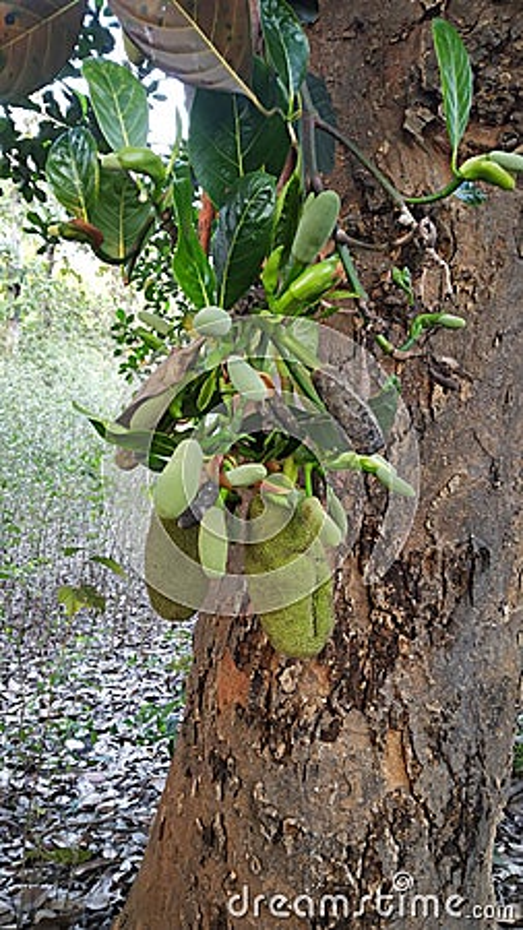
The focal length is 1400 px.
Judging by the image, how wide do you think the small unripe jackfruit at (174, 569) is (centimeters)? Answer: 4.8 cm
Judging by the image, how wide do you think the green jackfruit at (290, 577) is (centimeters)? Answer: 6.8 cm
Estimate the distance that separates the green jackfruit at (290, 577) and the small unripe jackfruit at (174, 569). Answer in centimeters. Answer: 10.5 cm
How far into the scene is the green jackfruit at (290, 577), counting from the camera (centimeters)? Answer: 115.5 cm
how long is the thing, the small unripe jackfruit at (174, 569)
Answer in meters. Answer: 0.097 m
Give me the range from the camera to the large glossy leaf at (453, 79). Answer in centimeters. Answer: 116.4 cm
